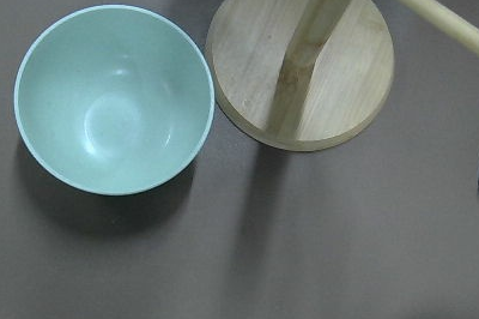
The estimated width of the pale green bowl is 133 millimeters.
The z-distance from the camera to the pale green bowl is 419 millimeters.
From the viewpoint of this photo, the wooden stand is 402 millimeters away.
